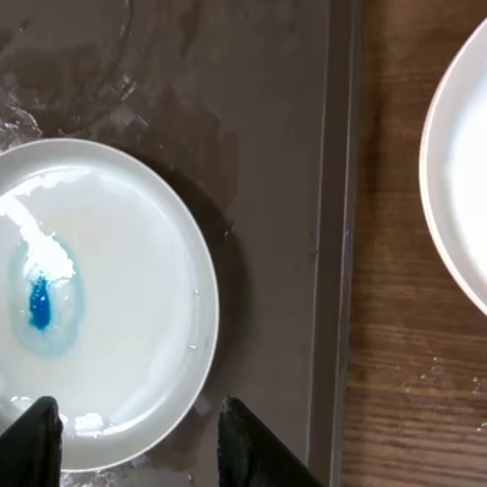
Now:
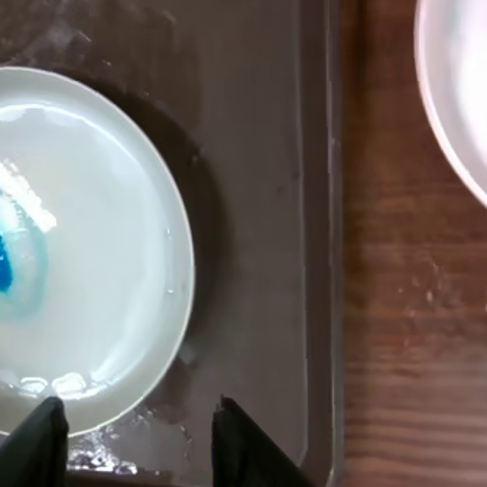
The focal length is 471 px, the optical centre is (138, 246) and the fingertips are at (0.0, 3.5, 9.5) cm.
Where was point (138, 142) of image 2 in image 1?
[178, 211]
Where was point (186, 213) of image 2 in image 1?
[215, 276]
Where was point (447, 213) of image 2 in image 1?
[442, 304]
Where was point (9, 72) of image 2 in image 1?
[75, 143]
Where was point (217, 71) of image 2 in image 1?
[253, 162]
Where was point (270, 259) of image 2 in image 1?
[285, 326]
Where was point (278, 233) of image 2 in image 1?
[293, 304]
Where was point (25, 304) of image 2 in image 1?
[58, 342]
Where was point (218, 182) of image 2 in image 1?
[245, 254]
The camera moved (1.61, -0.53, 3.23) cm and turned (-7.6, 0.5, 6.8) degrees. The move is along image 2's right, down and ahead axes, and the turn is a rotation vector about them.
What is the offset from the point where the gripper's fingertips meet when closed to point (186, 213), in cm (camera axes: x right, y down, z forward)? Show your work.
In image 1: (215, 276)
Lens distortion: small
Corrected for the turn = (215, 276) rotated by (7.6, -0.5, -6.8) degrees = (210, 204)
Disparity in x = 210 - 186 = 24 px
Pixels from centre = 210 - 138 = 72 px
Depth = (focal length * move right - pixels from centre * move ahead) / disparity = (471 * 1.61 - 72 * 3.23) / 24 = (758.31 - 232.56) / 24 = 525.75 / 24 = 21.9 cm
Right of the camera = (x - centre x) * depth / focal length = (186 - 138) * 21.9 / 471 = 2.2 cm
Down from the camera = (y - centre y) * depth / focal length = (213 - 246) * 21.9 / 471 = -1.5 cm
From the fingertips = (right, down, depth) - fingertips = (2.2, -1.5, 21.9) - (0.0, 3.5, 9.5) = (2.2, -5.0, 12.4) cm
Would the fingertips close on that exact spot? no
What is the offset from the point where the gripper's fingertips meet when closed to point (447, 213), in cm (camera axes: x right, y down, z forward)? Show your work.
In image 1: (442, 304)
Lens distortion: small, but the point shifts too little to triangulate reliably
Depth ≈ 19.3 cm
Right of the camera = (x - centre x) * depth / focal length = (447 - 138) * 19.3 / 471 = 12.7 cm
Down from the camera = (y - centre y) * depth / focal length = (213 - 246) * 19.3 / 471 = -1.4 cm
From the fingertips = (right, down, depth) - fingertips = (12.7, -1.4, 19.3) - (0.0, 3.5, 9.5) = (12.7, -4.9, 9.8) cm
Would the fingertips close on that exact spot? no
